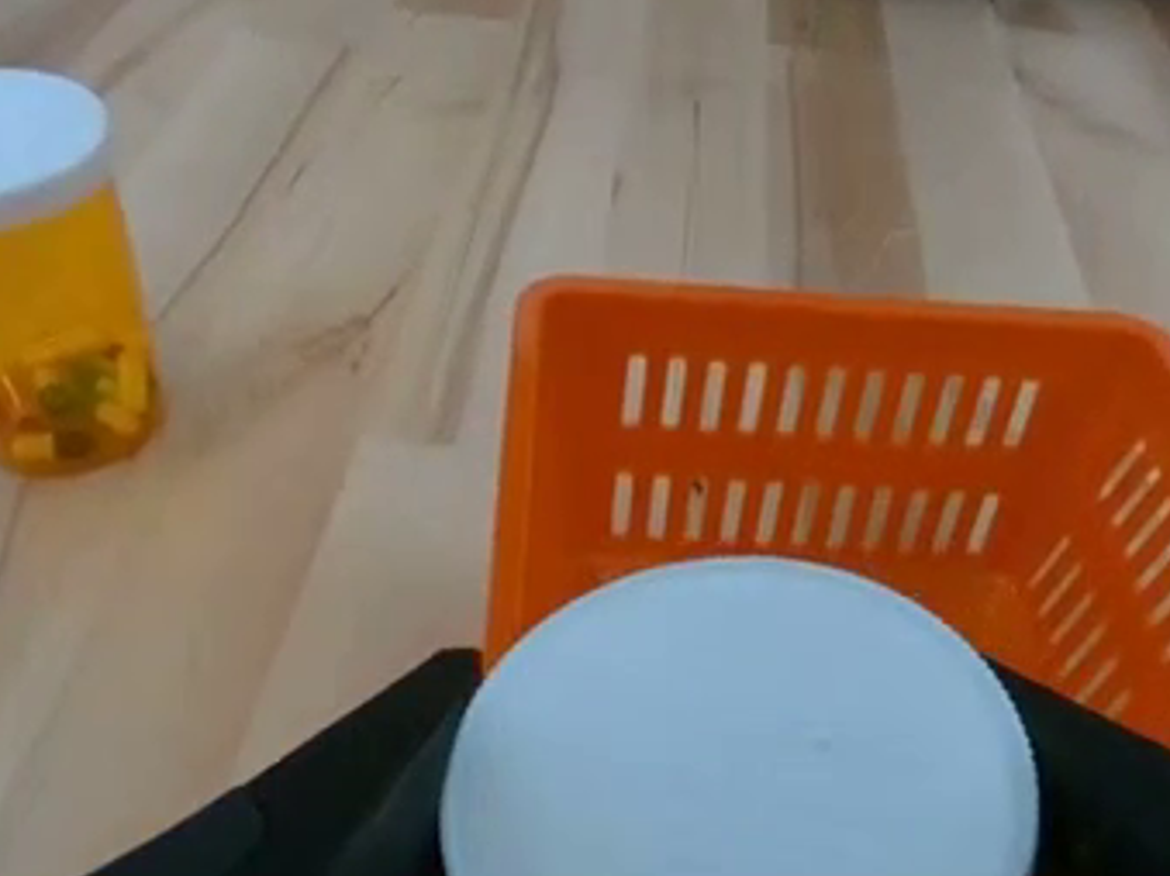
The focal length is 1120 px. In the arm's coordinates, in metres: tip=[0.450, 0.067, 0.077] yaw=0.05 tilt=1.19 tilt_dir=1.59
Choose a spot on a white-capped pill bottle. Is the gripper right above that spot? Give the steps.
White-capped pill bottle: pixel (740, 825)
Where the gripper would land: (721, 704)
Error right in the image ≈ -0.002 m
Error up in the image ≈ -0.025 m
Image right, in the arm's axes = (cos(yaw), sin(yaw)) = (cos(0.05), sin(0.05)) = (0.999, 0.050)
Image up, in the arm's axes = (-sin(yaw), cos(yaw)) = (-0.050, 0.999)
Move = error right × image right + error up × image up = -0.002 × (0.999, 0.050) + (-0.025) × (-0.050, 0.999) = (-0.001, -0.025) m
Goal = tip + move = (0.450, 0.067) + (-0.001, -0.025) = (0.449, 0.042) m
Length of the move = √((-0.001)² + (-0.025)²) = 0.025 m
Lined up (within 0.02 m)? 0.025 ≥ 0.02, so no
